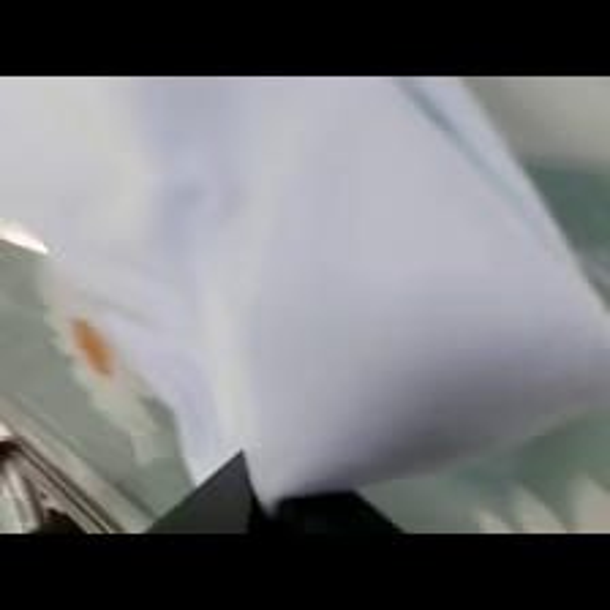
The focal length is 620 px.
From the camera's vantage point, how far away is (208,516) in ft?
0.446

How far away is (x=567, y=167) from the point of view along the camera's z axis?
13.6cm

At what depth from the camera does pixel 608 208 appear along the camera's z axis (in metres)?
0.133
